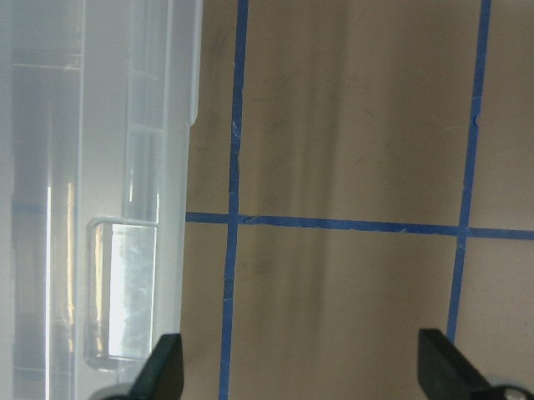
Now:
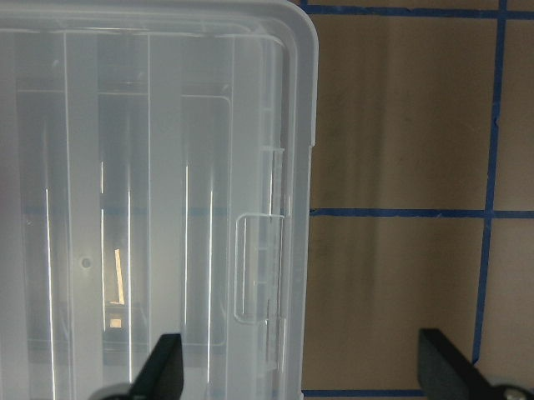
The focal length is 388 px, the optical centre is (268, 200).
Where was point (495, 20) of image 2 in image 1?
[478, 0]
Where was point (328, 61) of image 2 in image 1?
[274, 36]
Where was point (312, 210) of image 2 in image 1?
[249, 217]
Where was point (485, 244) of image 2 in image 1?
[457, 268]
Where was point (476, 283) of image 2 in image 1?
[445, 314]
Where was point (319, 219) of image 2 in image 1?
[257, 229]
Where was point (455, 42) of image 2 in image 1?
[429, 21]
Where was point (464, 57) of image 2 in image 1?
[439, 40]
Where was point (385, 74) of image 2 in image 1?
[344, 56]
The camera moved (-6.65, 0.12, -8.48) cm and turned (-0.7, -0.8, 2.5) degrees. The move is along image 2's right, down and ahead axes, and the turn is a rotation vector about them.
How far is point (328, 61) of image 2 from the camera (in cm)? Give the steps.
Same point in image 1: (274, 36)
Lens distortion: small
With the camera's turn undone = (274, 36) rotated by (0.7, 0.8, -2.5) degrees = (272, 30)
Parallax in x = 272 − 328 = -56 px
Pixels from centre = 272 − 268 = 4 px
Depth = (focal length × move right − pixels from centre × move ahead) ÷ parallax = (388 × (-6.65) − 4 × (-8.48)) ÷ (-56) = (-2580.2 − (-33.92)) ÷ (-56) = -2546.28 ÷ (-56) = 45.5 cm
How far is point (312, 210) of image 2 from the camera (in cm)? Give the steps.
Same point in image 1: (249, 217)
Lens distortion: small
With the camera's turn undone = (249, 217) rotated by (0.7, 0.8, -2.5) degrees = (255, 213)
Parallax in x = 255 − 312 = -57 px
Pixels from centre = 255 − 268 = -13 px
Depth = (focal length × move right − pixels from centre × move ahead) ÷ parallax = (388 × (-6.65) − (-13) × (-8.48)) ÷ (-57) = (-2580.2 − 110.24) ÷ (-57) = -2690.44 ÷ (-57) = 47.2 cm
